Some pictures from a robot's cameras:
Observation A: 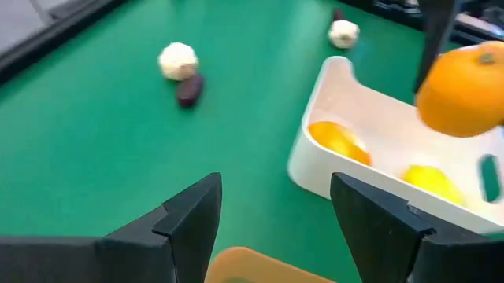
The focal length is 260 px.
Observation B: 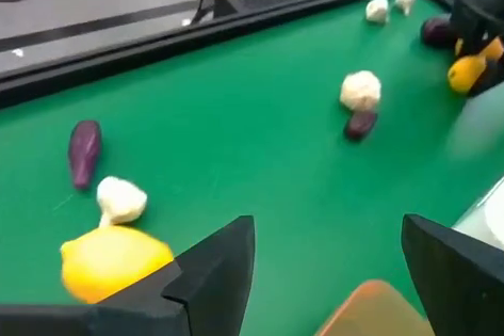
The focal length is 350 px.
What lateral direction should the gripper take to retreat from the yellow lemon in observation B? right
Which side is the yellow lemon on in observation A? right
